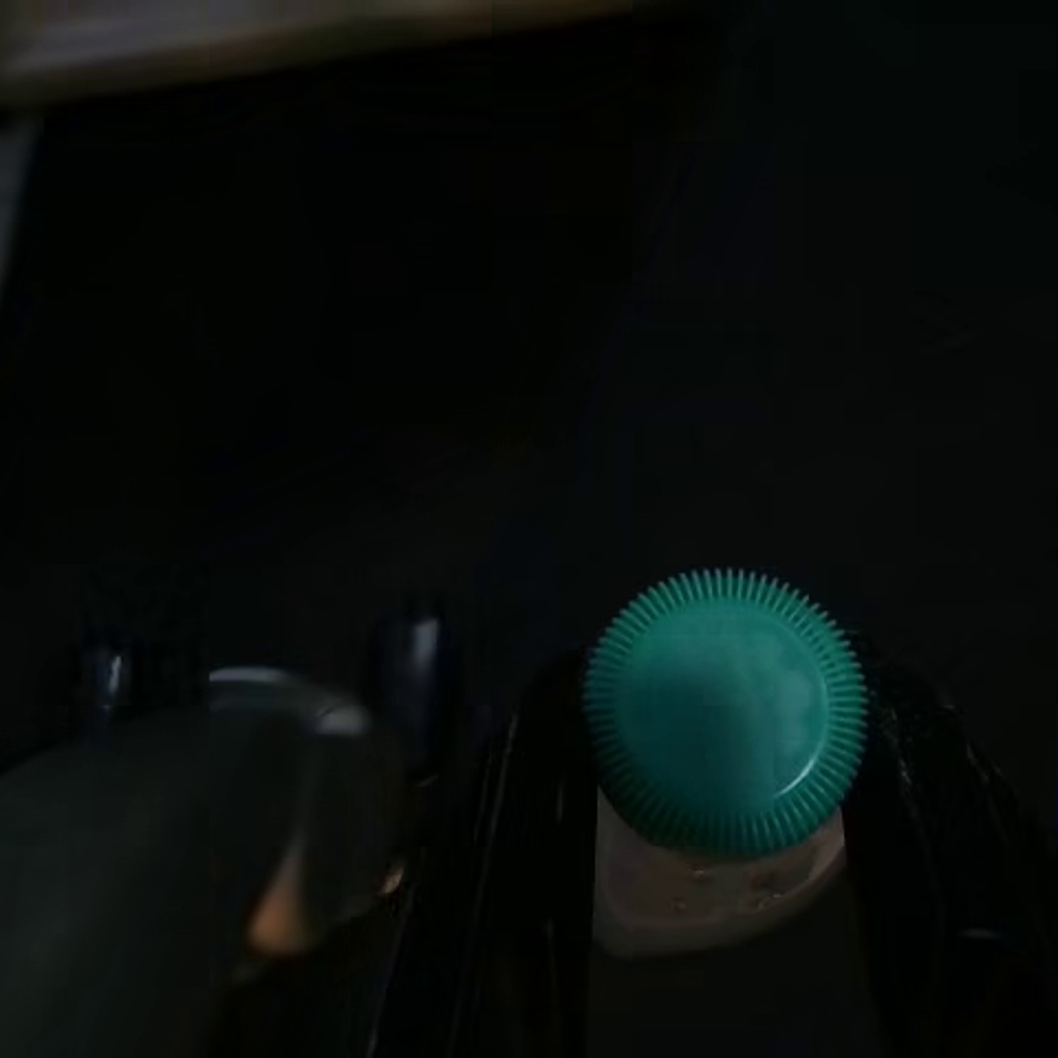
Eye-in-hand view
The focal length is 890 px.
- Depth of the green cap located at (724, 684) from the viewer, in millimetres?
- That's 81 mm.
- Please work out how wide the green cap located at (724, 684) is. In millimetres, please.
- I'd put it at 26 mm.
